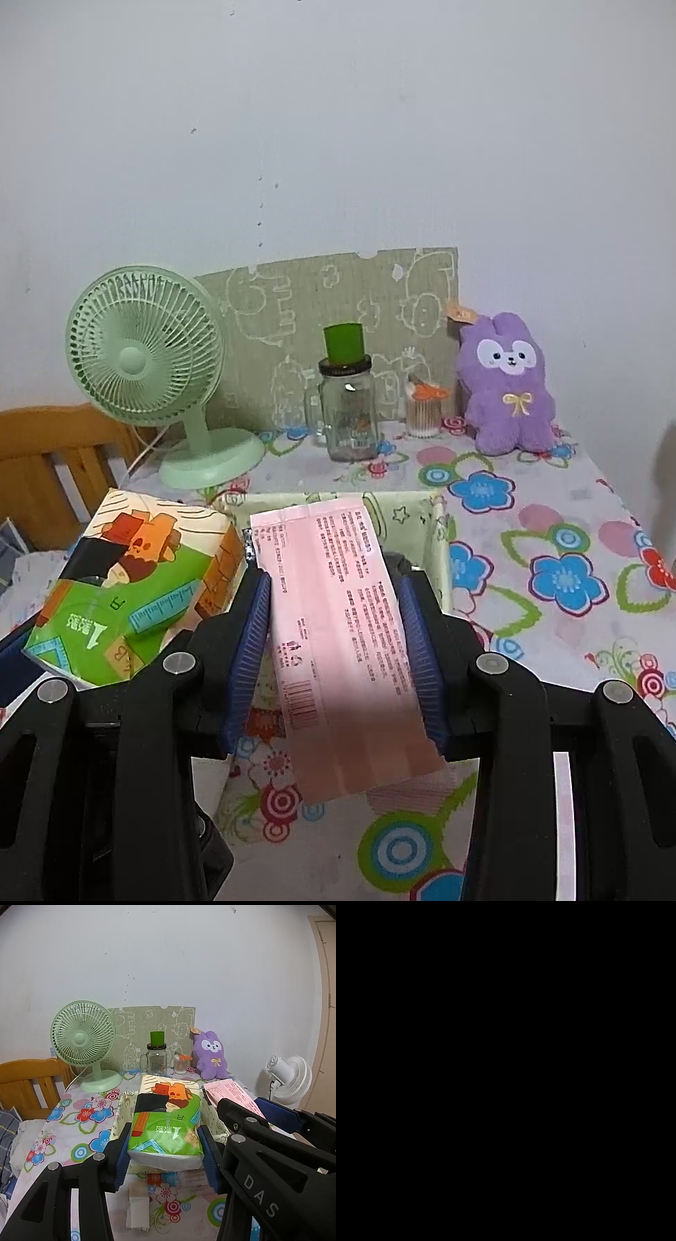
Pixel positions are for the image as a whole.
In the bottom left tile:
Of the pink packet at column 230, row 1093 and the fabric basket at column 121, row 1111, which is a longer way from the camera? fabric basket
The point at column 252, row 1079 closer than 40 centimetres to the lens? No.
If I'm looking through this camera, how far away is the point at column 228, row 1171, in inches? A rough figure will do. 2
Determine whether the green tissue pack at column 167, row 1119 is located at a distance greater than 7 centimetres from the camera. Yes.
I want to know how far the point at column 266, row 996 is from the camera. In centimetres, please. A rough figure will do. 67
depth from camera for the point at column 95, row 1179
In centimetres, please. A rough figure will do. 5
